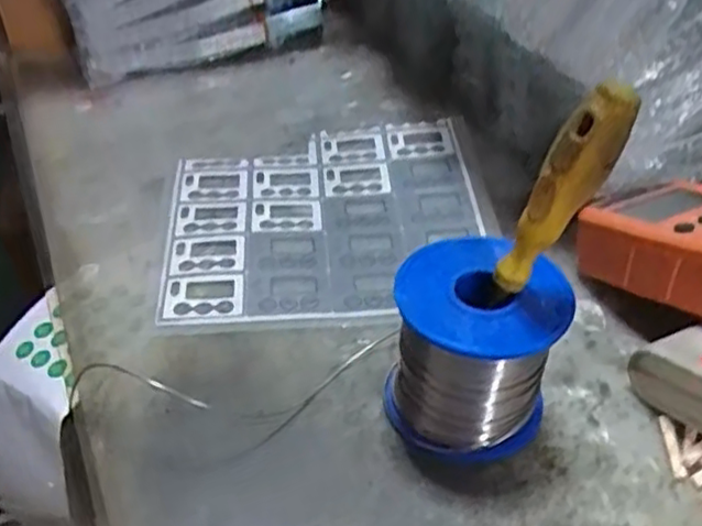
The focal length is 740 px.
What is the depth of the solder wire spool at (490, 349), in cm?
29.5
